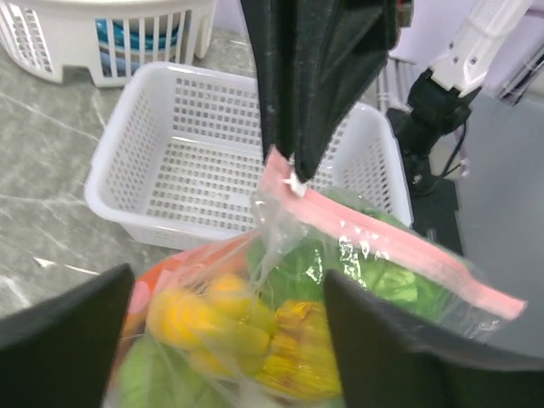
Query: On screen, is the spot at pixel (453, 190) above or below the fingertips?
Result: above
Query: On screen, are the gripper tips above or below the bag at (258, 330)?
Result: above
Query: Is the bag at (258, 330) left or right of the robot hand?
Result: right
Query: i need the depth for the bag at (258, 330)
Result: 0.191 metres
